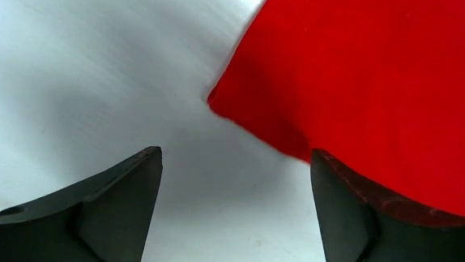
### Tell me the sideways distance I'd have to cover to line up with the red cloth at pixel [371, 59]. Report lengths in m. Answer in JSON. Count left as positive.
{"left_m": -0.064}

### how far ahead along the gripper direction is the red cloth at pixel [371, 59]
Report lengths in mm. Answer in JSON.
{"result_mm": 35}

